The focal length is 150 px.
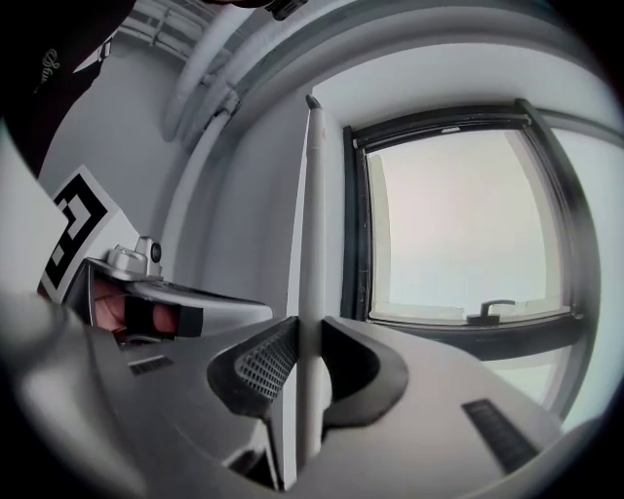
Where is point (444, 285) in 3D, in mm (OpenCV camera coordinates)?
(422, 122, 372)

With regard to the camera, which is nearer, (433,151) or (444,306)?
(444,306)

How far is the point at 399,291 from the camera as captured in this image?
460 mm

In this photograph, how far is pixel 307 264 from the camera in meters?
0.111

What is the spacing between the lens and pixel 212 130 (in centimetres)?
60.6

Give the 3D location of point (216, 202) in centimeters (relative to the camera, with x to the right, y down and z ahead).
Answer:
(-51.9, -24.5, 70.1)

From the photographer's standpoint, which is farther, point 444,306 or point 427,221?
point 427,221

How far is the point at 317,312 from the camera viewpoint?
103mm

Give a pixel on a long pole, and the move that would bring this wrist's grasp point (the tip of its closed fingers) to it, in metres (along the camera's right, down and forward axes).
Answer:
[312, 233], offset (0.007, -0.064, 0.009)

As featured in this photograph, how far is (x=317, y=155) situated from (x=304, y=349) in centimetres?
17.2

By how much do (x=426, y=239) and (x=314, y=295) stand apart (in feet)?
1.671

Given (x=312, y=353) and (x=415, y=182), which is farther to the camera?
(x=415, y=182)

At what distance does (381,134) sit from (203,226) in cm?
95.7

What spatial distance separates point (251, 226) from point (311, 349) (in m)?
0.380

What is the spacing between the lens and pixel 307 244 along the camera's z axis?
0.114 meters

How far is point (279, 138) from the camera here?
1.412 ft

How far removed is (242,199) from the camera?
0.491 metres

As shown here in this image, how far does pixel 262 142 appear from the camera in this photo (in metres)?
0.516
